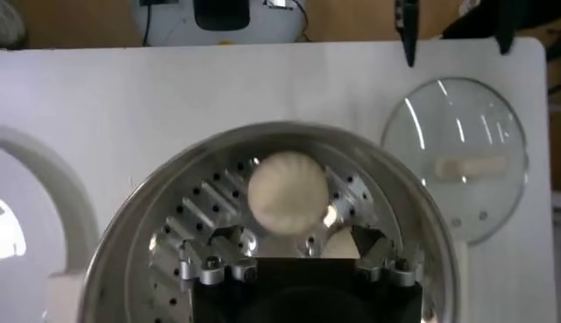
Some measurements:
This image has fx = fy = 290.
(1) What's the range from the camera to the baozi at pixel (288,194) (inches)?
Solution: 10
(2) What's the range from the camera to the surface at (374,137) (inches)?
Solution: 18
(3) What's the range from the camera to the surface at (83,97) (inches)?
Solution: 15
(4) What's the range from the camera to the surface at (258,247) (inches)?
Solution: 11
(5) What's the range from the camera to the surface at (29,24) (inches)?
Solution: 40
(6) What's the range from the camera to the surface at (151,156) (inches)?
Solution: 16
